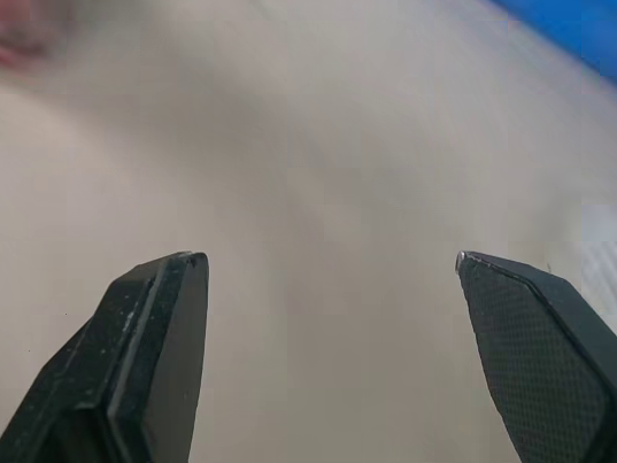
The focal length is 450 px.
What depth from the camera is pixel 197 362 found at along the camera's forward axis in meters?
0.082

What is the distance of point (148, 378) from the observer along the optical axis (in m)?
0.058

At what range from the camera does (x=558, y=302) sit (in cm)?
7.2

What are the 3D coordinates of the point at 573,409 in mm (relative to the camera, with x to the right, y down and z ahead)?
(37, 25, 64)

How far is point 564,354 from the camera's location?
0.215ft

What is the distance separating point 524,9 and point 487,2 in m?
0.036

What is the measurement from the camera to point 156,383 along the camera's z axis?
5.9 centimetres

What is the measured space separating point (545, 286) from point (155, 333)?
6.3cm

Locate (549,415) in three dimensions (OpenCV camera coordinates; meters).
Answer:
(0.036, 0.028, 0.069)

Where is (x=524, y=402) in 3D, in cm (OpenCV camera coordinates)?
(3.6, 2.8, 7.6)

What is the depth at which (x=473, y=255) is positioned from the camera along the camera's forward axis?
0.099 meters

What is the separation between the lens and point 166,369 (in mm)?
63

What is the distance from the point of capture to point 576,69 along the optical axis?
12.51 inches

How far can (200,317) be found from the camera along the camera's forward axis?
88 mm
